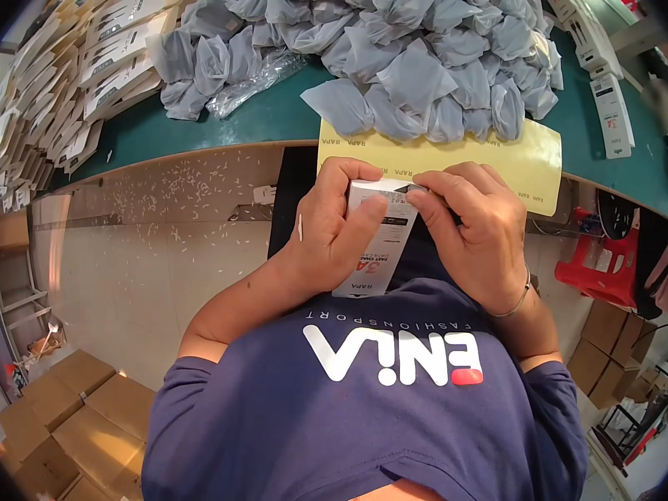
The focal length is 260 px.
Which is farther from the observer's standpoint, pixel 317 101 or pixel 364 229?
pixel 317 101

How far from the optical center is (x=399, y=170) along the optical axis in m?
0.26

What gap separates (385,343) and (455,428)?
8.9cm

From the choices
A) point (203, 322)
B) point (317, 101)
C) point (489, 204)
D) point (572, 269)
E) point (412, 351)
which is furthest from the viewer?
point (572, 269)

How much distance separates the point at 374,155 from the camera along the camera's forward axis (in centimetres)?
25.9

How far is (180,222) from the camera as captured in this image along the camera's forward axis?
107.8cm

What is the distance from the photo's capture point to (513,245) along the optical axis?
0.16m

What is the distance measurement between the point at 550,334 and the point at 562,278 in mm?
1204

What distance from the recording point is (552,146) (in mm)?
229

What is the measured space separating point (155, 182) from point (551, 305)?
220.8cm

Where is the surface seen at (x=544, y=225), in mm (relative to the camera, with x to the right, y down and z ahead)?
(1020, -124, 946)

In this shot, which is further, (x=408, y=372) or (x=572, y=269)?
(x=572, y=269)

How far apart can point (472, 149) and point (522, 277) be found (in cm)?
15.1

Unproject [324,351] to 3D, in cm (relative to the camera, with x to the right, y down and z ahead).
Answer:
(-0.8, 7.6, 18.3)

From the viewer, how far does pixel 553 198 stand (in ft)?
0.81

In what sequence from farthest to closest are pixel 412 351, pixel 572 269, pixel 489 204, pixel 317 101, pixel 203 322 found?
pixel 572 269 → pixel 203 322 → pixel 317 101 → pixel 412 351 → pixel 489 204

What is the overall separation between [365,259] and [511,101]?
0.24m

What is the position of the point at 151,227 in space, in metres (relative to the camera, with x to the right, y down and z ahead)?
(-0.952, -0.123, 1.102)

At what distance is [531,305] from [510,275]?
0.210ft

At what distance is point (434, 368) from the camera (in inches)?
6.78

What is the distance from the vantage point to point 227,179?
102.0 cm

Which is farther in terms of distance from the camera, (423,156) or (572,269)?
(572,269)

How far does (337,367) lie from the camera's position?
173mm
